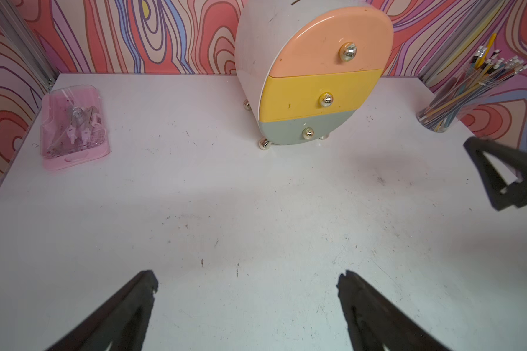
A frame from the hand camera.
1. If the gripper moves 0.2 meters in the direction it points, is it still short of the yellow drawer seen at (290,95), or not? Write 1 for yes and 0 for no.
1
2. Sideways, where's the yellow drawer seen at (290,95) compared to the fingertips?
That's 0.070 meters to the right.
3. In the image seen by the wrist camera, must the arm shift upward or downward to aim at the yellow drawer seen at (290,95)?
Go up to aim at the yellow drawer seen at (290,95).
